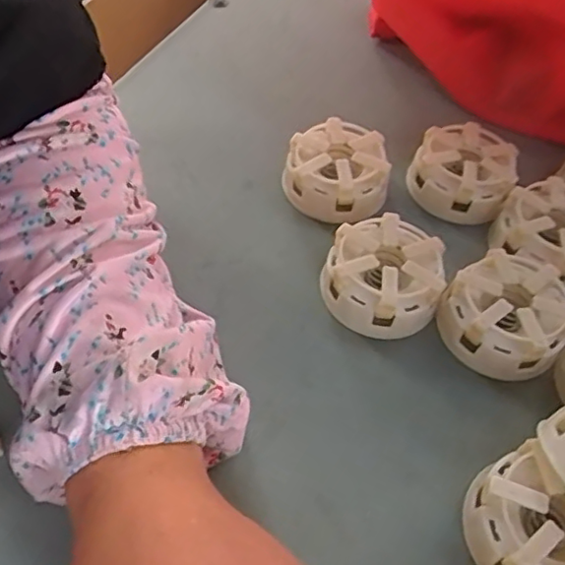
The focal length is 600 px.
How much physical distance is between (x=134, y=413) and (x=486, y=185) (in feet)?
0.85

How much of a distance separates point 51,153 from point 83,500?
15.9 cm

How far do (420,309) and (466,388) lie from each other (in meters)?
0.05

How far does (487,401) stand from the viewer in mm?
311

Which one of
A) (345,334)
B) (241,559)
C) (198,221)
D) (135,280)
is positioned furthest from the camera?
(198,221)

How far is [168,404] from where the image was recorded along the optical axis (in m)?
0.23

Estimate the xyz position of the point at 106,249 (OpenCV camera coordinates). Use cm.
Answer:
(-7.9, -1.5, 26.8)

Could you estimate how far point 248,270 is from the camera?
35.1 centimetres

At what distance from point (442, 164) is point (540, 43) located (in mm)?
121

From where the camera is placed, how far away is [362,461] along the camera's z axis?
0.947 feet

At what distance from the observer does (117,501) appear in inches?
8.20

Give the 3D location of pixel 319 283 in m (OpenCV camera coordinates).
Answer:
(0.021, 0.001, 0.347)

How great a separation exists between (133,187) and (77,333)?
90mm

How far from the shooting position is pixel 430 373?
0.32 m

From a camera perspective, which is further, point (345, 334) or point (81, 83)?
point (345, 334)

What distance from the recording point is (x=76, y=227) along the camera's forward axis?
0.27 meters

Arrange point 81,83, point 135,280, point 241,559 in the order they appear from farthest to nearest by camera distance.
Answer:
point 81,83
point 135,280
point 241,559

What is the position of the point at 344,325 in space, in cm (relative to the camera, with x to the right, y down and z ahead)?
(3.4, 2.4, 33.5)

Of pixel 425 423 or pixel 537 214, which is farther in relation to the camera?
pixel 537 214

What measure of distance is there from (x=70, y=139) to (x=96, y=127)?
1.7 cm

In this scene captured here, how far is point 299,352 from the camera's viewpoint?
32.5 cm

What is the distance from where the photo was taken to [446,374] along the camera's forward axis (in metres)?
0.32

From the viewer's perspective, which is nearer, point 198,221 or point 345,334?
point 345,334
